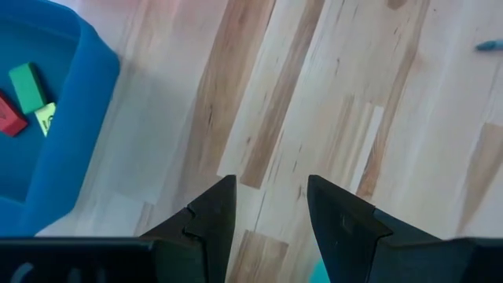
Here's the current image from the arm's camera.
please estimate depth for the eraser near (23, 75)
23.5 cm
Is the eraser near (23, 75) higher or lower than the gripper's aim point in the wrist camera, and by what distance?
Up: 3.5 cm
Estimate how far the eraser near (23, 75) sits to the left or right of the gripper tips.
Left: 22.4 cm
